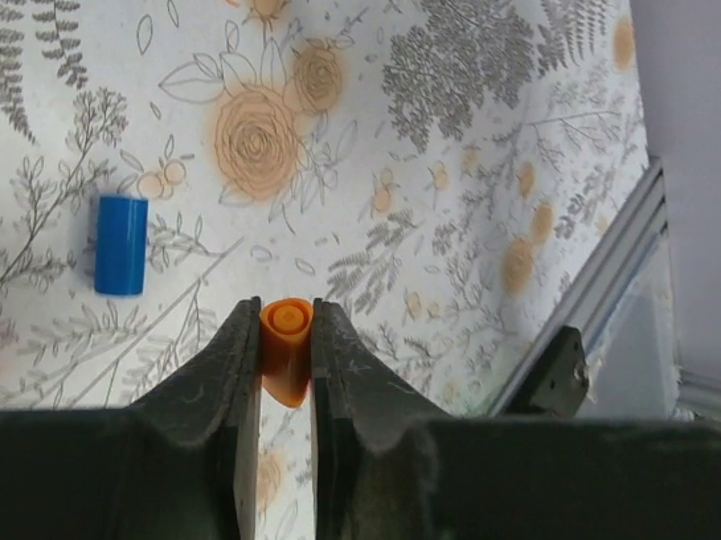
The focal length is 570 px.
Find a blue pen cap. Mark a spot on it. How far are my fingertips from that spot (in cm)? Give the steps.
Where the fingertips would meet: at (293, 314), depth ≈ 14.9 cm
Blue pen cap: at (122, 220), depth ≈ 17.5 cm
Forward = object depth - fingertip depth = 17.5 - 14.9 = 2.6 cm
Right of the fingertips ≈ -5.3 cm
Down from the fingertips ≈ -2.6 cm
Straight-line distance = √(forward² + right² + down²) = √(2.6² + (-5.3)² + (-2.6)²) = 6.5 cm
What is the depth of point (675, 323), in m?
0.61
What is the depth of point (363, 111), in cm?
25.7
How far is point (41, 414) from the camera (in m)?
0.03
